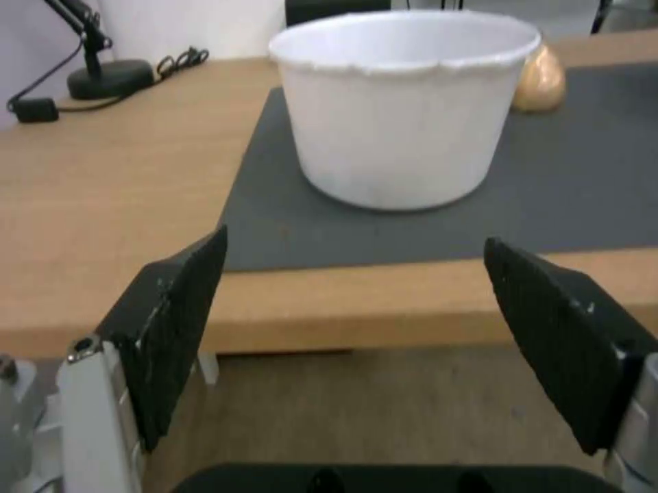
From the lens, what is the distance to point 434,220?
0.273 m

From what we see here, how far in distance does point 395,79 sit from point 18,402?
0.700 feet

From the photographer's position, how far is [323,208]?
295mm

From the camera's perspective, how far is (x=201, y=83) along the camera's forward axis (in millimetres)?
634

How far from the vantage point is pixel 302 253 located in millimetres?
257

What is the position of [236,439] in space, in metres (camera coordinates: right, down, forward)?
(-0.275, 0.434, 0.992)

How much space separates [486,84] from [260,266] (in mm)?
187

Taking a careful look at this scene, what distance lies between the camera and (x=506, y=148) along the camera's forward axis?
0.355 meters

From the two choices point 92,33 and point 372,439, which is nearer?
point 92,33

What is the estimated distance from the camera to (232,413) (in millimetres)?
1051

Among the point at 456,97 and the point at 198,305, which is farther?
the point at 456,97

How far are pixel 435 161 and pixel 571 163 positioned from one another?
0.576 ft

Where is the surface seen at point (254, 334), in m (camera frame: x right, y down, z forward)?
(-0.050, 0.044, 0.224)

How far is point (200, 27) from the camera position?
75.8cm

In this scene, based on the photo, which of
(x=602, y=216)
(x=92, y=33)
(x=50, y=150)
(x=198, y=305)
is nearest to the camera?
(x=198, y=305)

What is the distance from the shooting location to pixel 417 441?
94.3cm

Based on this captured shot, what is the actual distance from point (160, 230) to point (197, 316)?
22.0cm

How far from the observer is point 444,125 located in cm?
23.7

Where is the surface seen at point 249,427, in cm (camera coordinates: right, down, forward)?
(-24.4, 41.6, 101.7)

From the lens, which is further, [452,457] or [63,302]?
[452,457]

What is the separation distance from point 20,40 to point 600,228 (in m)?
1.056

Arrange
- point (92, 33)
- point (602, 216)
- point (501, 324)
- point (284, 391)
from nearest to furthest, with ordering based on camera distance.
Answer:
point (501, 324)
point (602, 216)
point (92, 33)
point (284, 391)

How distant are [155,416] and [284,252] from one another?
0.586 ft
